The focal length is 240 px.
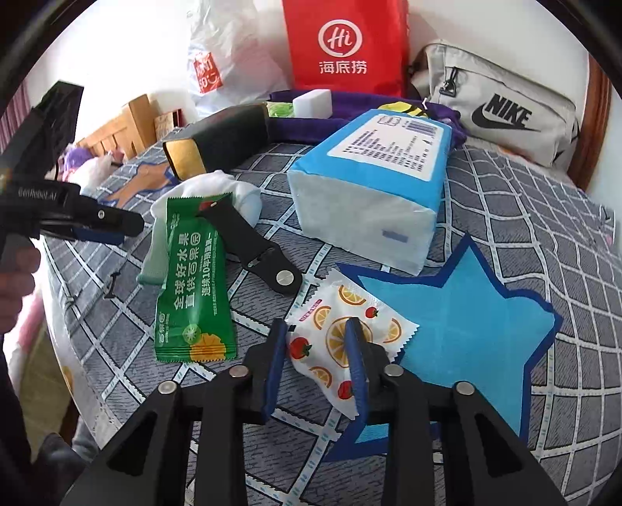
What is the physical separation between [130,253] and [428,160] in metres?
0.259

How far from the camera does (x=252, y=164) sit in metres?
0.261

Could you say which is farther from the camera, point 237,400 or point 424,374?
point 424,374

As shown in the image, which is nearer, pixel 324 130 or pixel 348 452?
pixel 348 452

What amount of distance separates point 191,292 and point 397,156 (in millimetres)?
153

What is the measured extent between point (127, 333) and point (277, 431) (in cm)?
12.6

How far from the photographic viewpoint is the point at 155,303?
0.146 m

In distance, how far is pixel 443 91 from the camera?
0.296 metres

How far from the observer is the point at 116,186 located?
0.979ft

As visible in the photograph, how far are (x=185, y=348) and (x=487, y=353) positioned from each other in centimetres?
16.9

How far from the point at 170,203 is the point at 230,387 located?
15.8 centimetres

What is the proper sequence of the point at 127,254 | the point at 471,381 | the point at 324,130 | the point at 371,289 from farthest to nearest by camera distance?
1. the point at 324,130
2. the point at 127,254
3. the point at 371,289
4. the point at 471,381

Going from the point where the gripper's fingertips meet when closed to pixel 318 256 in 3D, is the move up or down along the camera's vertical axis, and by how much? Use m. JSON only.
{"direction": "up", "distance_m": 0.042}

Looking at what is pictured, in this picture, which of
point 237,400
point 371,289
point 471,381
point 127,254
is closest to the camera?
point 237,400

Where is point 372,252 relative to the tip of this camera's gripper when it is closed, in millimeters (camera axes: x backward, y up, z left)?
(-19, 44, -34)

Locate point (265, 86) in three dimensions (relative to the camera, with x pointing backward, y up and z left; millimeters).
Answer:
(-396, 379, 108)

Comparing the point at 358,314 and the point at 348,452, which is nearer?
the point at 348,452

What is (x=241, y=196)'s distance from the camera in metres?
0.172

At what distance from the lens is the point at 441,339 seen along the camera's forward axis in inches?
4.38

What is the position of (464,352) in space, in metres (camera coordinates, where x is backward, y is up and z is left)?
(-0.104, -0.046, -0.079)

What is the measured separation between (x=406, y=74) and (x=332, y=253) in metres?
0.429

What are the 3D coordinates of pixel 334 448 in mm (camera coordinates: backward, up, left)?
(-84, -82, -8)

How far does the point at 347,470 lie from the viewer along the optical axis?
7.5 centimetres

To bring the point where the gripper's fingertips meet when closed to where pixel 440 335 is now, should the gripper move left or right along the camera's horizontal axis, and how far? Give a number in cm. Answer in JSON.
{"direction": "right", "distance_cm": 6.6}

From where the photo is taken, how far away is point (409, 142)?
144 millimetres

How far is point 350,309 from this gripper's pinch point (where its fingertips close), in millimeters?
21

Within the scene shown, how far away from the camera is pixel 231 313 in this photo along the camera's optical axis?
13.5cm
